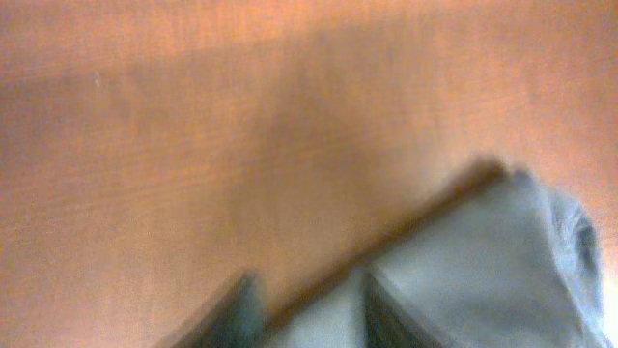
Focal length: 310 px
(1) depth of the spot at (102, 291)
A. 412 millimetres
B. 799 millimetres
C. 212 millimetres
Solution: C. 212 millimetres
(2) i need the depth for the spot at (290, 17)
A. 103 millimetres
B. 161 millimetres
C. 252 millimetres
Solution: C. 252 millimetres
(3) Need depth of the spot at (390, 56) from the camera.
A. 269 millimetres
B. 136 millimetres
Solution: A. 269 millimetres
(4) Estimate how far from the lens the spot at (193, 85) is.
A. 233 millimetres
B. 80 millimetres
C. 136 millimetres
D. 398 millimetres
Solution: A. 233 millimetres
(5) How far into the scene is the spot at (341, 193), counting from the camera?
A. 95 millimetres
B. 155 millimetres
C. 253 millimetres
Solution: C. 253 millimetres
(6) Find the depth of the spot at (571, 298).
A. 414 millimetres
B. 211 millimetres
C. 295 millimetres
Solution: C. 295 millimetres
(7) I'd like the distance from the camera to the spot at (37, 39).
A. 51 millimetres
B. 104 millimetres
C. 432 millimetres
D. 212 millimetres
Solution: D. 212 millimetres
